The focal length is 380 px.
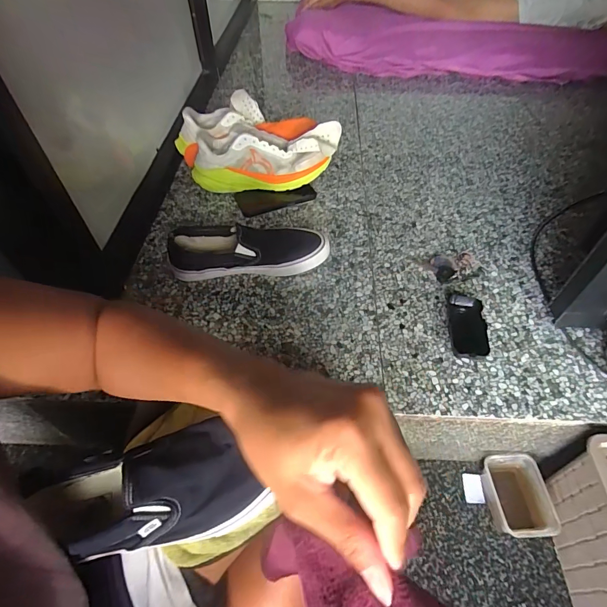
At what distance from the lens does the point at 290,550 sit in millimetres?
335

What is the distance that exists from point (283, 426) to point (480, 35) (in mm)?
1487

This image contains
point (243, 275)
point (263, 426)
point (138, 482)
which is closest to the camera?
point (263, 426)

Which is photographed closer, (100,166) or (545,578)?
(545,578)

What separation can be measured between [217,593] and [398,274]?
512 millimetres

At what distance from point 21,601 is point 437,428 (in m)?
0.469

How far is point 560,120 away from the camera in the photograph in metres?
0.985

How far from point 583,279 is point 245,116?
710 mm

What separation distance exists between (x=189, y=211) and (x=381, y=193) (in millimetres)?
407

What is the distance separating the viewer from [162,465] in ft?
1.134

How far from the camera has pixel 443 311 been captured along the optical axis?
23.97 inches

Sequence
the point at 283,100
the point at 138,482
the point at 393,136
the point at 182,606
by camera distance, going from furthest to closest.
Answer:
the point at 283,100 > the point at 393,136 > the point at 182,606 > the point at 138,482

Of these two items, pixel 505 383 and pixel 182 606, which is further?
pixel 505 383

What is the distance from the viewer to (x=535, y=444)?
56.6 centimetres

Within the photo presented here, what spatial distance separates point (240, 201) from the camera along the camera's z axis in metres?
0.811

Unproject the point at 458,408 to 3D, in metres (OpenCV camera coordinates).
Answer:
(0.210, 0.140, 0.511)

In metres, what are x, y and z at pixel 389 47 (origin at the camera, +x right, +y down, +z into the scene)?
(0.273, -0.812, 1.149)

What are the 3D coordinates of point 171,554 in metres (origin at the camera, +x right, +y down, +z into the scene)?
(-0.128, 0.244, 0.378)

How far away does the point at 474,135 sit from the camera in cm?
94.2

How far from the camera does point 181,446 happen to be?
1.191 feet

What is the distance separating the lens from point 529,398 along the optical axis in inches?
20.46

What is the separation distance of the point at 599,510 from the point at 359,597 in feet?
1.420

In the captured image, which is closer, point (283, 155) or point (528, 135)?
point (283, 155)
